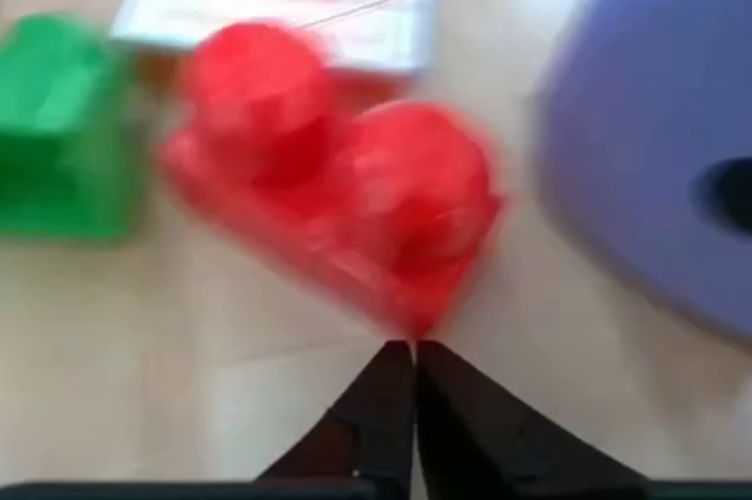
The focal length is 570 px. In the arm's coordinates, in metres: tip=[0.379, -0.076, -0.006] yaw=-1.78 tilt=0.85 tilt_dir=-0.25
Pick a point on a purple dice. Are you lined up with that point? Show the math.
Purple dice: at (751, 139)
Going straight down, the gripper lands at: (416, 374)
Gap right in the picture: about 0.047 m
Gap up in the picture: about 0.021 m
Picture right, in the arm's axes = (cos(yaw), sin(yaw)) = (cos(-1.78), sin(-1.78)) = (-0.208, -0.978)
Picture up, in the arm's axes = (-sin(yaw), cos(yaw)) = (0.978, -0.208)
Move = gap right * picture right + gap up * picture up = 0.047 * (-0.208, -0.978) + 0.021 * (0.978, -0.208) = (0.011, -0.050) m
New position = tip + move = (0.379, -0.076) + (0.011, -0.050) = (0.390, -0.126) m
Length of the move = sqrt(0.011^2 + (-0.050)^2) = 0.051 m
Lined up (within 0.02 m)? 0.051 >= 0.02, so no
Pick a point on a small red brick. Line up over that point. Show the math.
Small red brick: at (339, 192)
Going straight down, the gripper lands at: (416, 374)
Gap right in the picture: about -0.015 m
Gap up in the picture: about 0.024 m
Picture right, in the arm's axes = (cos(yaw), sin(yaw)) = (cos(-1.78), sin(-1.78)) = (-0.208, -0.978)
Picture up, in the arm's axes = (-sin(yaw), cos(yaw)) = (0.978, -0.208)
Move = gap right * picture right + gap up * picture up = -0.015 * (-0.208, -0.978) + 0.024 * (0.978, -0.208) = (0.027, 0.010) m
New position = tip + move = (0.379, -0.076) + (0.027, 0.010) = (0.406, -0.066) m
Length of the move = sqrt(0.027^2 + 0.010^2) = 0.029 m
Lined up to begin with (within 0.02 m)? 0.029 >= 0.02, so no
